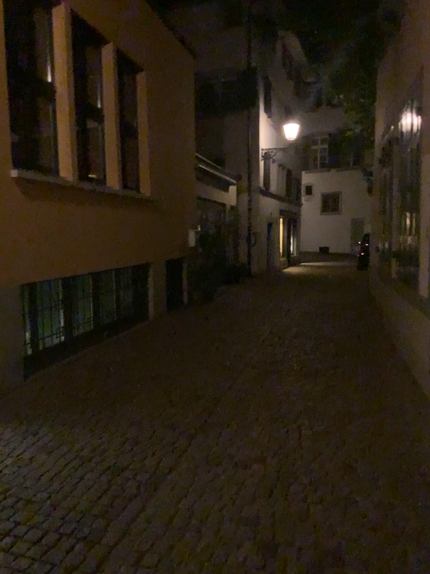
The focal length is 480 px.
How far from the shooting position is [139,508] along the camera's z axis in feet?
8.83

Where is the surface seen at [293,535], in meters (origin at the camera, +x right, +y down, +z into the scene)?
(0.40, 1.30, 2.42)

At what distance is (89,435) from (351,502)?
6.41ft

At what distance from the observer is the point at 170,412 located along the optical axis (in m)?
4.08

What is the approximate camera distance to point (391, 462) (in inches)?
122

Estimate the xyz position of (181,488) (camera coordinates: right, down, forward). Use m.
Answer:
(-0.20, 1.26, 2.89)

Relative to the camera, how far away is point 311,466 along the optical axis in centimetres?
310

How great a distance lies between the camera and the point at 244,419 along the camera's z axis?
3.91 m

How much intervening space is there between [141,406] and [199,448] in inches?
38.3

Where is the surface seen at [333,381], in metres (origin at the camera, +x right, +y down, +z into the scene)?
(1.20, 1.01, 4.77)

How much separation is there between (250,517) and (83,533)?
888mm

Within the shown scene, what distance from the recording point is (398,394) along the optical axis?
429 centimetres

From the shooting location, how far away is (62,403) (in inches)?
166

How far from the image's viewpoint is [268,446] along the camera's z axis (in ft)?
11.2

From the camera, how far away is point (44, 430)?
12.1 feet
